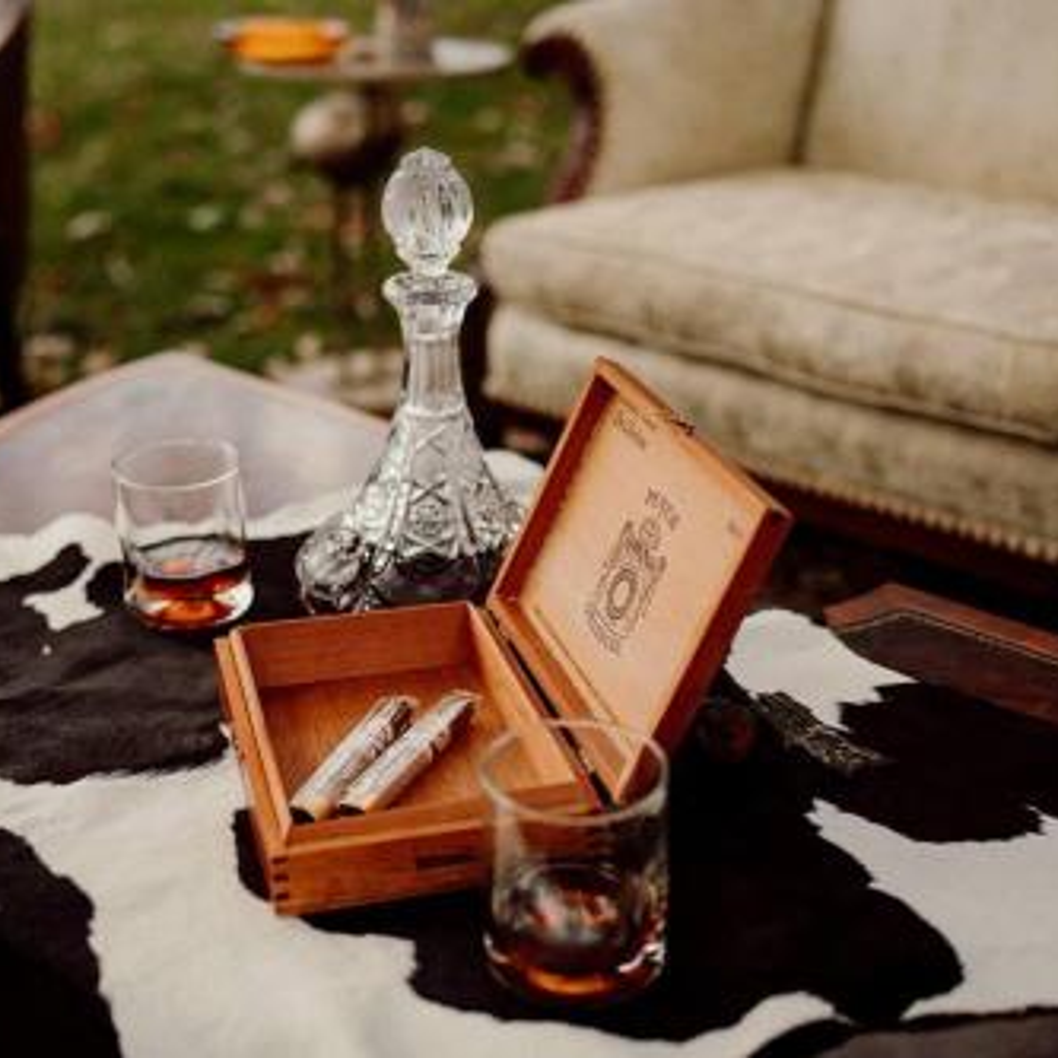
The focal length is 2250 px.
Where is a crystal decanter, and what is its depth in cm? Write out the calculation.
Position in the image: (427, 436)
Edges: (405, 605), (443, 157)
Size in pixels = √((443 - 405)² + (605 - 157)²) = 450 px
Physical size ≈ 24.0 cm
Distance from the camera = focal length · physical size / size in pixels = 2250 · 24.0 / 450 = 120.0 cm
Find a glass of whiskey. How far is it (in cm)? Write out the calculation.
Position in the image: (576, 875)
Edges: (576, 1002), (579, 722)
Size in pixels = √((579 - 576)² + (1002 - 722)²) = 280 px
Physical size ≈ 11.6 cm
Distance from the camera = focal length · physical size / size in pixels = 2250 · 11.6 / 280 = 93.2 cm
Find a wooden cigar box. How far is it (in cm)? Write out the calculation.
Position in the image: (529, 652)
Edges: (262, 849), (745, 474)
Size in pixels = √((745 - 262)² + (849 - 474)²) = 611 px
Physical size ≈ 29.0 cm
Distance from the camera = focal length · physical size / size in pixels = 2250 · 29.0 / 611 = 106.8 cm
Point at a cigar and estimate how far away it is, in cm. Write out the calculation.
Position in the image: (408, 754)
Edges: (341, 814), (474, 694)
Size in pixels = √((474 - 341)² + (814 - 694)²) = 179 px
Physical size ≈ 8.3 cm
Distance from the camera = focal length · physical size / size in pixels = 2250 · 8.3 / 179 = 104.3 cm
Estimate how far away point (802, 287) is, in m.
1.752
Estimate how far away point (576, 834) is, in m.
0.912
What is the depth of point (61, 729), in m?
1.111
